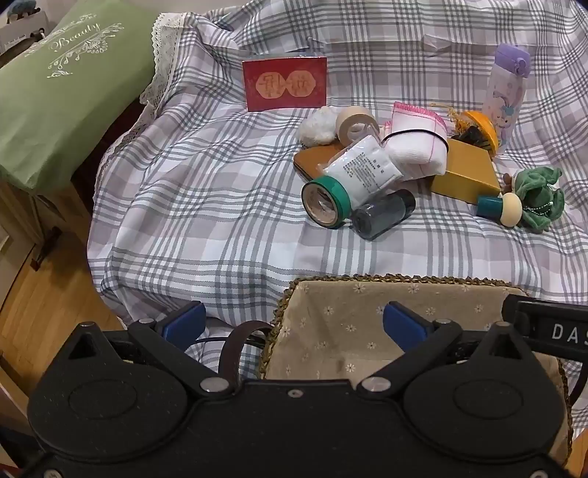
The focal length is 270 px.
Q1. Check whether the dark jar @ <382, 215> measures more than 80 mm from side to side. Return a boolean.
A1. false

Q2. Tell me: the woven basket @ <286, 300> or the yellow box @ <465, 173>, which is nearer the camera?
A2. the woven basket

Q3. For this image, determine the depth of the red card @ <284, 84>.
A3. 40.6 cm

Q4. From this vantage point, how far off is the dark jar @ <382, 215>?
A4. 23.7 cm

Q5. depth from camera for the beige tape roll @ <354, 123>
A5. 28.1 cm

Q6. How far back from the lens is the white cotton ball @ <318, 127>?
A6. 31.2 cm

